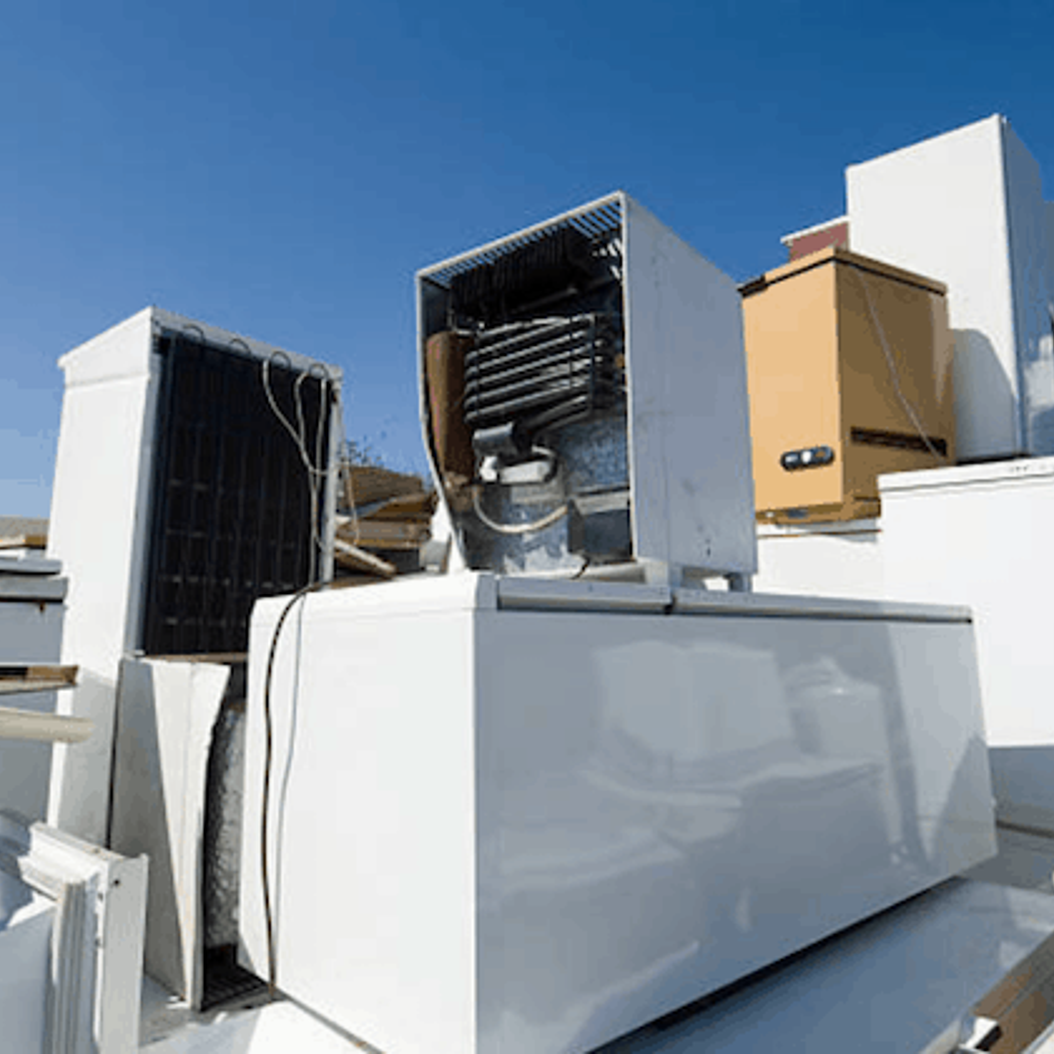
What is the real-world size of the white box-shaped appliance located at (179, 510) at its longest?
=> Approx. 1.43m.
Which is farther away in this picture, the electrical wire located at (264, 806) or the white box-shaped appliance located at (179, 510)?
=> The white box-shaped appliance.
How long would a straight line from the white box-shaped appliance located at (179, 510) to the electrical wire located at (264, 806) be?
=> Approx. 1.05m.
